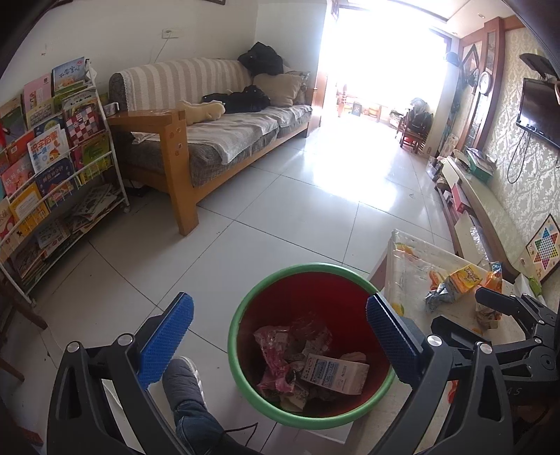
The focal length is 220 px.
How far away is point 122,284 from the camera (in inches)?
29.16

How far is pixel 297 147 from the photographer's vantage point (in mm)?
1954

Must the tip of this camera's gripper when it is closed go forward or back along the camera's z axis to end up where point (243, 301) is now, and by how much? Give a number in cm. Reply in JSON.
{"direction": "forward", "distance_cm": 16.0}

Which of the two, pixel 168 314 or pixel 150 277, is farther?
pixel 150 277

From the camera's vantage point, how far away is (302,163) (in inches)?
66.75

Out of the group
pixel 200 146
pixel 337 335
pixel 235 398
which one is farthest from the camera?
pixel 200 146

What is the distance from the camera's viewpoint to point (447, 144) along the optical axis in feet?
7.163

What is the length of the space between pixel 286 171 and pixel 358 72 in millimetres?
3581

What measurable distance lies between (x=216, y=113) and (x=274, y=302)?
51.34 inches

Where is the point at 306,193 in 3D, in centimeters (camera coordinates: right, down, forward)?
(16.8, -27.2, 136.7)

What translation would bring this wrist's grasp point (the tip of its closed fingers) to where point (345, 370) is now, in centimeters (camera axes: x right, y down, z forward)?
(9.4, 16.0, 12.6)

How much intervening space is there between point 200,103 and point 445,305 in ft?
5.666

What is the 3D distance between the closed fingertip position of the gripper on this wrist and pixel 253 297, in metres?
0.181

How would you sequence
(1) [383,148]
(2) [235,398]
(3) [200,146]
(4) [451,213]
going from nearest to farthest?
(2) [235,398] < (3) [200,146] < (4) [451,213] < (1) [383,148]

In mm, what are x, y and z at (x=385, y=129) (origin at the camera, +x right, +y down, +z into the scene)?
(2089, -2109, 3519)

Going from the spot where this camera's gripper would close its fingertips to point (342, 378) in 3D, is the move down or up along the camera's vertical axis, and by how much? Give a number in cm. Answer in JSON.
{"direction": "down", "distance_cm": 17.0}

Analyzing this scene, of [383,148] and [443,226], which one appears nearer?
[443,226]

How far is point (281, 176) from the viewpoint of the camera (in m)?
1.491

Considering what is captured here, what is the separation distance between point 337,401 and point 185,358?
0.517 meters

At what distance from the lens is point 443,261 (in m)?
0.424

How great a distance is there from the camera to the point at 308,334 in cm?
37.0

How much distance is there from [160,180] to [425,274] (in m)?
1.156

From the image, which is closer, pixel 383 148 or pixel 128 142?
pixel 128 142

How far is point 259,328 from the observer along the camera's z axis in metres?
0.355

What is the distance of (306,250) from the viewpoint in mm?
1010

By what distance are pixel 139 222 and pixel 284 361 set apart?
3.565ft

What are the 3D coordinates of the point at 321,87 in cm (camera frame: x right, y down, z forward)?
(48.8, -177.3, 210.2)
